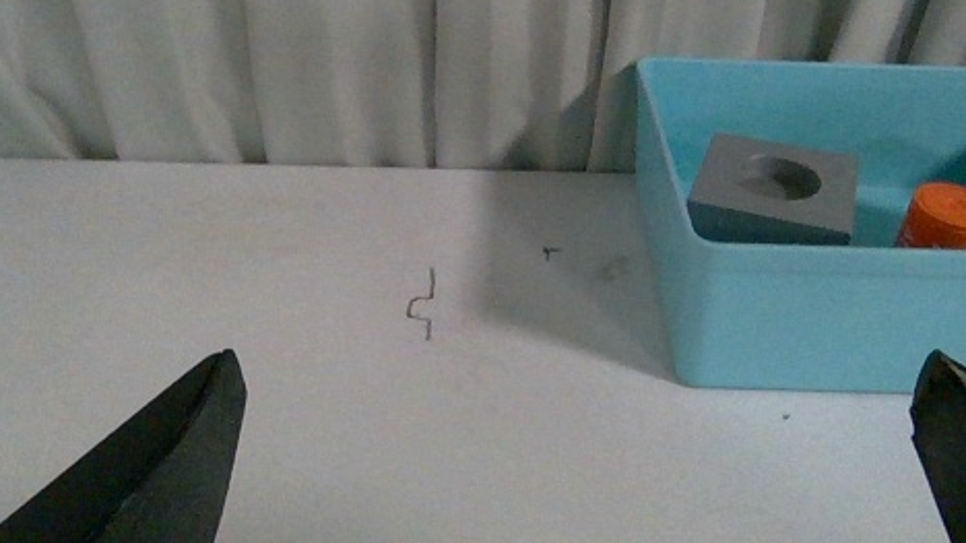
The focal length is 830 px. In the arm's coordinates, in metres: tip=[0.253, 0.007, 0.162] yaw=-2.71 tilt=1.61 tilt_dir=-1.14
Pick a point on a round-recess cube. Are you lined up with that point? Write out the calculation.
Round-recess cube: pixel (775, 190)
Spot straight below the gripper: below the picture
Gap right in the picture ≈ 0.169 m
Gap up in the picture ≈ 0.355 m
Picture right, in the arm's axes = (cos(yaw), sin(yaw)) = (cos(-2.71), sin(-2.71)) = (-0.908, -0.418)
Picture up, in the arm's axes = (-sin(yaw), cos(yaw)) = (0.418, -0.908)
Move = gap right × picture right + gap up × picture up = 0.169 × (-0.908, -0.418) + 0.355 × (0.418, -0.908) = (-0.005, -0.393) m
Goal = tip + move = (0.253, 0.007) + (-0.005, -0.393) = (0.248, -0.386) m
Distance to move = √((-0.005)² + (-0.393)²) = 0.393 m
Lined up (within 0.02 m)? 0.393 ≥ 0.02, so no
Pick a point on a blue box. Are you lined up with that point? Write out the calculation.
Blue box: pixel (797, 323)
Spot straight below the gripper: below the picture
Gap right in the picture ≈ 0.158 m
Gap up in the picture ≈ 0.263 m
Picture right, in the arm's axes = (cos(yaw), sin(yaw)) = (cos(-2.71), sin(-2.71)) = (-0.908, -0.418)
Picture up, in the arm's axes = (-sin(yaw), cos(yaw)) = (0.418, -0.908)
Move = gap right × picture right + gap up × picture up = 0.158 × (-0.908, -0.418) + 0.263 × (0.418, -0.908) = (-0.034, -0.305) m
Goal = tip + move = (0.253, 0.007) + (-0.034, -0.305) = (0.219, -0.298) m
Distance to move = √((-0.034)² + (-0.305)²) = 0.307 m
Lined up (within 0.02 m)? 0.307 ≥ 0.02, so no
